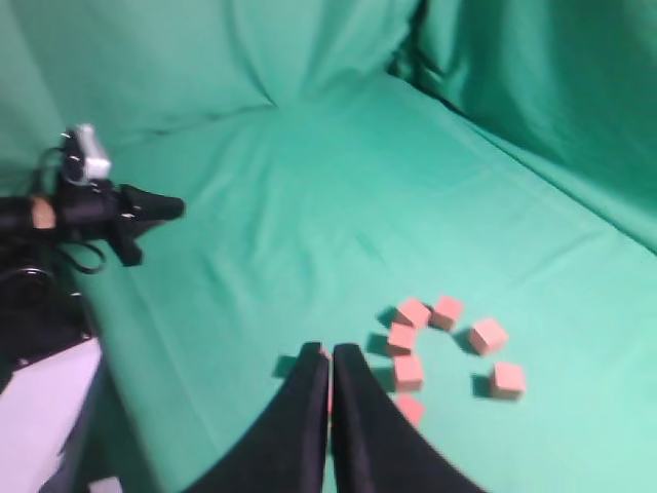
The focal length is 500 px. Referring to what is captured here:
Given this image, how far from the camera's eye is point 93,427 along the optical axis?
0.549 m

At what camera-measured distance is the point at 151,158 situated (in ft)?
2.922

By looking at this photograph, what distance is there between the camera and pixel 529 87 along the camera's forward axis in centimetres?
86.8

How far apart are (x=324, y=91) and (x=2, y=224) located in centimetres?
67.9

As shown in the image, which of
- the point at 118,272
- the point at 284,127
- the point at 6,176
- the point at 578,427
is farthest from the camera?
the point at 284,127

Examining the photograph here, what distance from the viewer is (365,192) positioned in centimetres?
83.0

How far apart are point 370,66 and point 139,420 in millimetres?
796

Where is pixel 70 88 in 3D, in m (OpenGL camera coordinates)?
(-0.390, 0.208, -0.760)

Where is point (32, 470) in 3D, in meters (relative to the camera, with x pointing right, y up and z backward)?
(-0.304, -0.247, -0.516)

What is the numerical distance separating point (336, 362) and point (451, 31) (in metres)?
0.965

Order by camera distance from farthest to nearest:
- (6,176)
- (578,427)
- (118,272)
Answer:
1. (6,176)
2. (118,272)
3. (578,427)

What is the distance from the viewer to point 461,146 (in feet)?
3.030

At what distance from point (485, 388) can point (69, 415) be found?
46.4 centimetres

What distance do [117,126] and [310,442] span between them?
0.872 m

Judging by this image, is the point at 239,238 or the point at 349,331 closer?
the point at 349,331

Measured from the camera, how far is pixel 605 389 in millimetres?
579

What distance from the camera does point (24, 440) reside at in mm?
536

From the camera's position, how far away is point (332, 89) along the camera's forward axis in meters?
1.038

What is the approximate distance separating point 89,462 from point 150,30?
59.0 cm

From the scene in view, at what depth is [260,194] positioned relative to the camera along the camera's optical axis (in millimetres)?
823

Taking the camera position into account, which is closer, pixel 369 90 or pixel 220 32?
pixel 220 32

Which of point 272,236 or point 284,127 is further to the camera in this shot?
point 284,127

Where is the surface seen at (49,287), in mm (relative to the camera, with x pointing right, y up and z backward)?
(-297, -62, -537)
